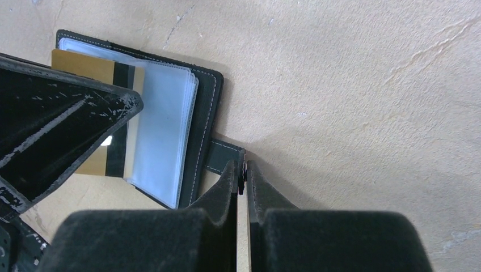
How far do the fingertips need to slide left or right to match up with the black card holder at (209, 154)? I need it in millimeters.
left: 22mm

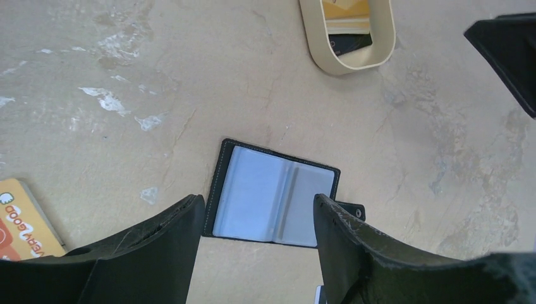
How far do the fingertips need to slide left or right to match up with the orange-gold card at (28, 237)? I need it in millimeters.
left: 186mm

